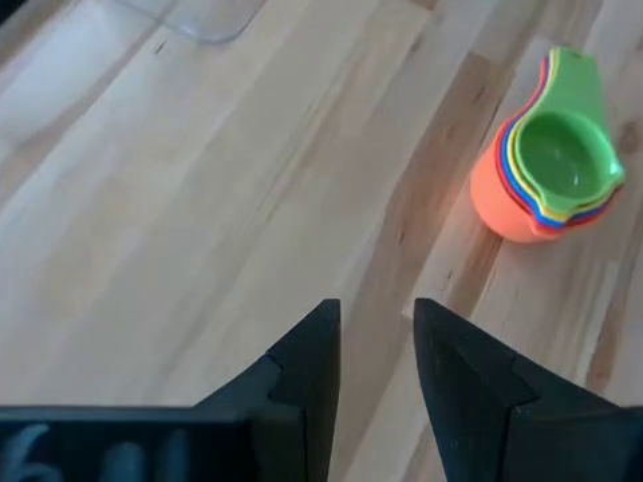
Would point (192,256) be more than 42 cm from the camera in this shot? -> Nope.
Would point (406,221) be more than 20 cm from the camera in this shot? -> Yep.
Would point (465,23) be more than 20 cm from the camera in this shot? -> Yep.
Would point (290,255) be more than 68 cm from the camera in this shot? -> Nope.
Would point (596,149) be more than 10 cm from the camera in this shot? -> Yep.
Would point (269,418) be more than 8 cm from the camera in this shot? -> Nope.
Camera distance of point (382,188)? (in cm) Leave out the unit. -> 31.7
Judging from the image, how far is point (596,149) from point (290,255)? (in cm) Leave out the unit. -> 21.2
